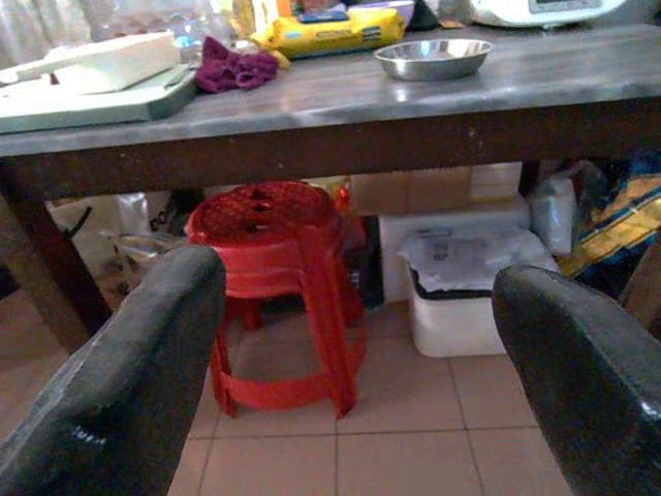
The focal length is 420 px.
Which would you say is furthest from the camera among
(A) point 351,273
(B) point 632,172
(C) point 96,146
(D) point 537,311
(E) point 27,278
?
(A) point 351,273

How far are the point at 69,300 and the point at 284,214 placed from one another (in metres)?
0.389

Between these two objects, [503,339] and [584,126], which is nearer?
[503,339]

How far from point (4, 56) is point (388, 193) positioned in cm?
100.6

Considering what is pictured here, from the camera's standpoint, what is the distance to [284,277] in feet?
2.435

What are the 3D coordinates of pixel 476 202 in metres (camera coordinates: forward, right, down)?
(1.084, 0.369, -0.121)

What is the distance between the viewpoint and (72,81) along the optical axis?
0.546 meters

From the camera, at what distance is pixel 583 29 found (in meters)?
0.737

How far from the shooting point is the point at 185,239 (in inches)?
37.84

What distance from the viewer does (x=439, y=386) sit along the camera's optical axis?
0.981 meters

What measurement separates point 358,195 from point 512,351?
0.981m

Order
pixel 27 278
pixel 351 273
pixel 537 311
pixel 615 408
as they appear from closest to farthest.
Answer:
1. pixel 615 408
2. pixel 537 311
3. pixel 27 278
4. pixel 351 273

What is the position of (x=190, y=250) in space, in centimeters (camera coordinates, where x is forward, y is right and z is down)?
(8.7, -3.0, 0.0)

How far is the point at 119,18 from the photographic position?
0.976 metres

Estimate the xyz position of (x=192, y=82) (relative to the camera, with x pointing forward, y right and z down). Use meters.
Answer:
(0.583, -0.198, -0.233)

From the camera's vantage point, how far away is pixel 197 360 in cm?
8.3

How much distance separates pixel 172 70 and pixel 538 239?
0.812m

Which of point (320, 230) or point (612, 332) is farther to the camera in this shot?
point (320, 230)

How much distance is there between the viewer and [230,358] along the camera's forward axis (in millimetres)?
1110

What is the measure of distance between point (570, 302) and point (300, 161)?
18.79 inches

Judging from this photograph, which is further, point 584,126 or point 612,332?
point 584,126

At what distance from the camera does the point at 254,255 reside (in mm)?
723

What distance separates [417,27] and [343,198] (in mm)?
431
